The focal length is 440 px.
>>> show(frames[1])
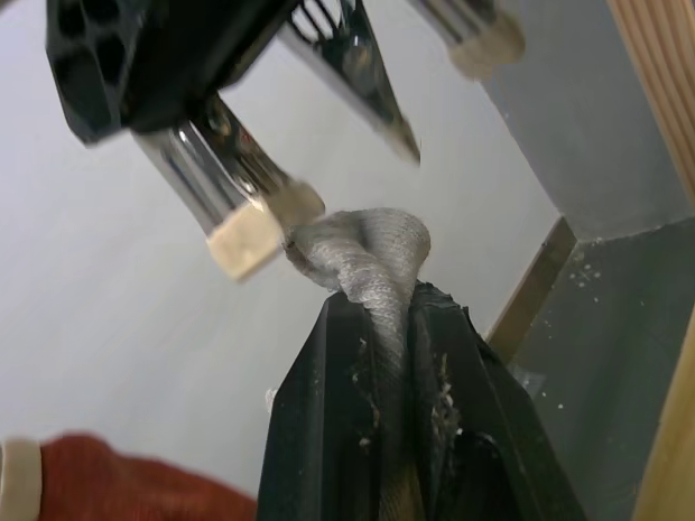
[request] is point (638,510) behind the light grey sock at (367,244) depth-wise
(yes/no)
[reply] yes
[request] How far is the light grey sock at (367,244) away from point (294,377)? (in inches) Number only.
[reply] 1.4
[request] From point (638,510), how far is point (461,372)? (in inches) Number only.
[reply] 9.7
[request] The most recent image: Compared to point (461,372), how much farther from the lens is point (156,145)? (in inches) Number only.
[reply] 1.5
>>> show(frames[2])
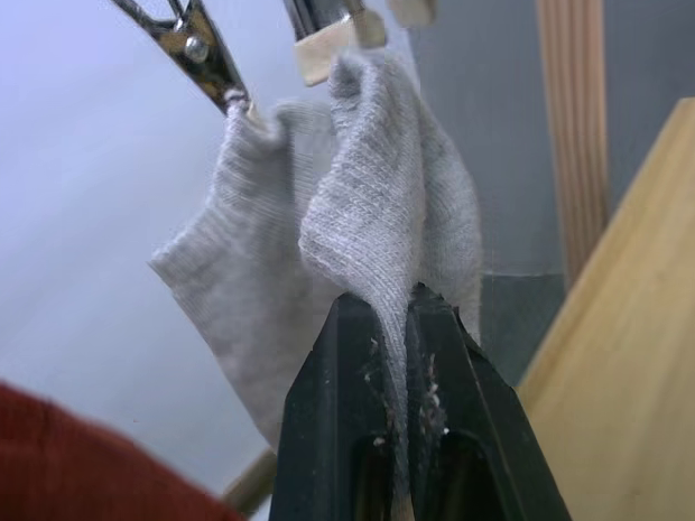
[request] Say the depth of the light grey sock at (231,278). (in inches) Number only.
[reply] 4.3
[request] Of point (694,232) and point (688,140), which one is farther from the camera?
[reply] point (688,140)
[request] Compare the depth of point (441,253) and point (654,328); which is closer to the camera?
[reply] point (441,253)
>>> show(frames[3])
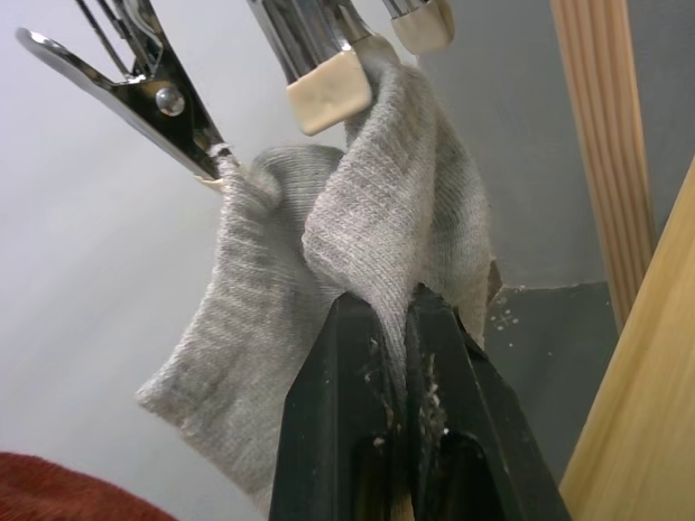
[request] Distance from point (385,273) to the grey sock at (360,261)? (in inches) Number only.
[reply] 0.2
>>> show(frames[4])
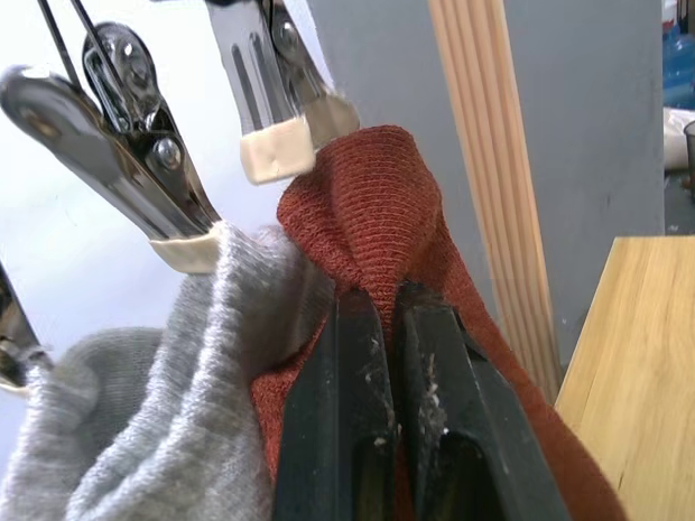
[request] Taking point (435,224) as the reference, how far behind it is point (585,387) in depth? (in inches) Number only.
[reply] 7.3
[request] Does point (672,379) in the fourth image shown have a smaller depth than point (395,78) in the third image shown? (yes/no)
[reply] no
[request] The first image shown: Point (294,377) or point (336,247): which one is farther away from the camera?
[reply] point (336,247)
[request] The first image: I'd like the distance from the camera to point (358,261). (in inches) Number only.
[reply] 3.5
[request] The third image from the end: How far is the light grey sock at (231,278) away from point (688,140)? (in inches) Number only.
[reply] 15.8
